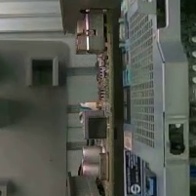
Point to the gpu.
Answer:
[92,175]

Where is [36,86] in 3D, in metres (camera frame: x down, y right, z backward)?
(-0.011, -0.061, -0.377)

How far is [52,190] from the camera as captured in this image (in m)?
0.40

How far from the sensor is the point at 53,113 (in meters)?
0.41

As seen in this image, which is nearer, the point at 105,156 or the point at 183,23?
the point at 105,156

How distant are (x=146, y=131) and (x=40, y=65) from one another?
0.438 feet

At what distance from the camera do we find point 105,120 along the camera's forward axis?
14.5cm

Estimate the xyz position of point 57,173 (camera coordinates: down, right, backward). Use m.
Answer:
(0.080, -0.044, -0.405)

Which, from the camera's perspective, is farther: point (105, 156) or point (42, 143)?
point (42, 143)

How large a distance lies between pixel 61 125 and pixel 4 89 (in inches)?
2.82

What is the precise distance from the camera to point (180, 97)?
251mm

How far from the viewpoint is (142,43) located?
311mm

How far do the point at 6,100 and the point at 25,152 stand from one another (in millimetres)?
59

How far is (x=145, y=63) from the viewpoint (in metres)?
0.30

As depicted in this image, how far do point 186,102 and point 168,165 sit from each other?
4.2 cm

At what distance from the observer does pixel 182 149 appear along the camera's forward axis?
0.25 meters

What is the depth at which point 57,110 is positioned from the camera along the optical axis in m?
0.41
